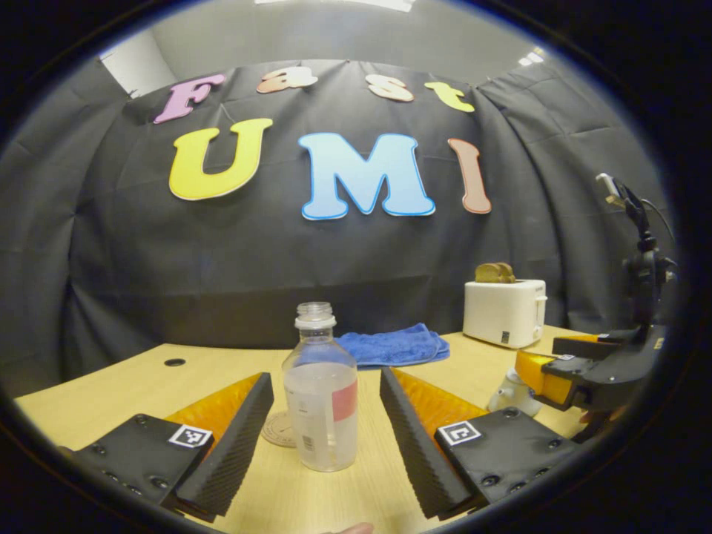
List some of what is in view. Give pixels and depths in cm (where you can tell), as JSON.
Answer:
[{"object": "teapot", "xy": [512, 393]}, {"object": "round coaster", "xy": [277, 429], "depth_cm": 23.8}, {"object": "water bottle", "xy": [321, 393]}, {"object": "wooden table", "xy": [142, 378], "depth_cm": 30.0}]

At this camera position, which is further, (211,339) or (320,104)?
(320,104)

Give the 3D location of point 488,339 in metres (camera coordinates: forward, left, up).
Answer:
(0.525, -0.354, -0.208)

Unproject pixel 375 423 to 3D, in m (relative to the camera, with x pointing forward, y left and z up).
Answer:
(0.263, -0.038, -0.247)

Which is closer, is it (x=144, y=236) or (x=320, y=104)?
(x=144, y=236)

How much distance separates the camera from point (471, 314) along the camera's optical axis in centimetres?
60.8

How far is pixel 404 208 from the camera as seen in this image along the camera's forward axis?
0.647 metres

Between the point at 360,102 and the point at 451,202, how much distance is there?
51.7 cm

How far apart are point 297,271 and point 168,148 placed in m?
0.693

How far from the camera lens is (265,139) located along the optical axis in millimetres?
598

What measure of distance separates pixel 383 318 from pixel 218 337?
47.0 centimetres

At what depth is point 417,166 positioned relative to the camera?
0.673 metres

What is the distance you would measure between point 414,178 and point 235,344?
2.496 ft

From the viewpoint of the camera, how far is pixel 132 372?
31.0 centimetres

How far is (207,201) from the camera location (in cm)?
55.7

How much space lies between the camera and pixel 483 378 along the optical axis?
0.353 metres

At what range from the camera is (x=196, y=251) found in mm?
547
